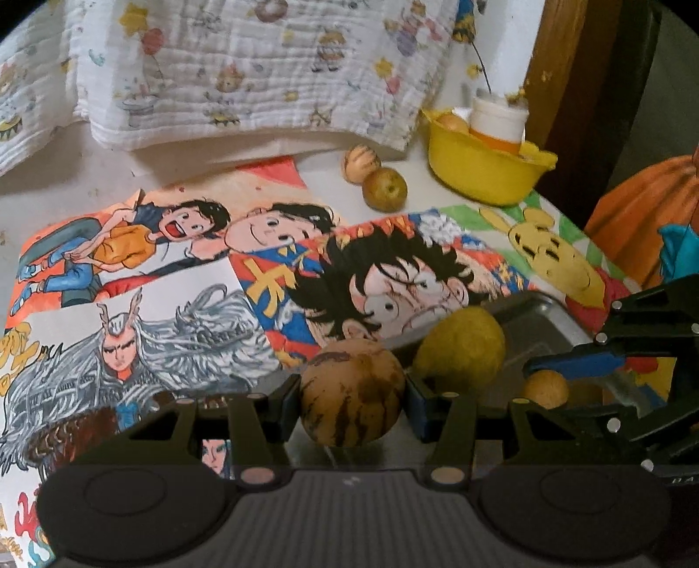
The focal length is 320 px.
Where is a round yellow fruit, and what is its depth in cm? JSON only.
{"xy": [353, 385], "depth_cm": 13.0}
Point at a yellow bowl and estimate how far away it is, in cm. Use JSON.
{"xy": [498, 178], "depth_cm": 38.1}
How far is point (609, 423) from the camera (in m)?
0.105
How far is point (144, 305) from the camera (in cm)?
22.1
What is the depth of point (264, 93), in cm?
29.2
